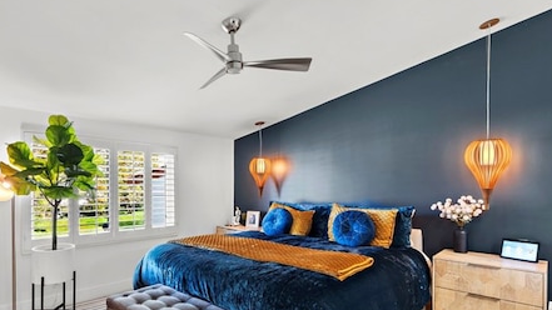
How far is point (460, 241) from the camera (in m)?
3.068
